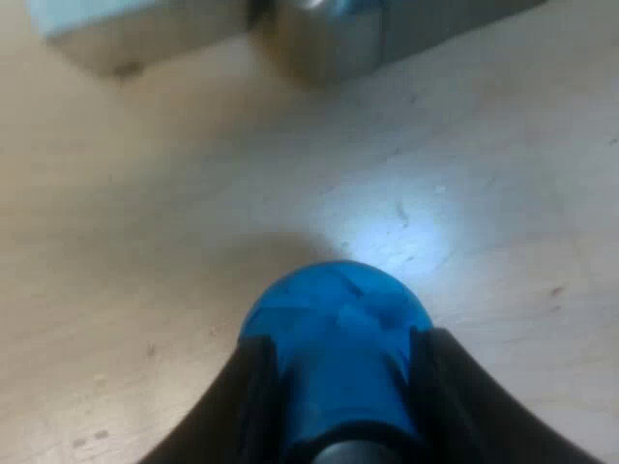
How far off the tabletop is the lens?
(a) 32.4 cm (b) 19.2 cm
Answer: b
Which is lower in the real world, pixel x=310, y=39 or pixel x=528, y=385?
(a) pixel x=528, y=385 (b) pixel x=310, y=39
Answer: a
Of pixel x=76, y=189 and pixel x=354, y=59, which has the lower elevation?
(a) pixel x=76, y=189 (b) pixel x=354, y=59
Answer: a
